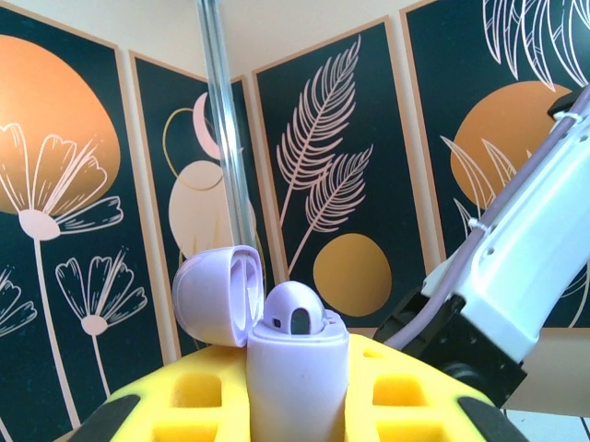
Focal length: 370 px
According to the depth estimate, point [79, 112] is five hundred ninety-one millimetres from the camera.
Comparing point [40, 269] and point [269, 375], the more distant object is point [40, 269].
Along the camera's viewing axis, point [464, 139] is six hundred sixty millimetres out.
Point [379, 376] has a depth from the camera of seventy millimetres.
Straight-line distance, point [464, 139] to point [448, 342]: five hundred fifty-six millimetres.
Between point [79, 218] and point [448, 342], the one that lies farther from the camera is point [79, 218].
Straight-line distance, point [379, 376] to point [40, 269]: five hundred seventy-six millimetres.
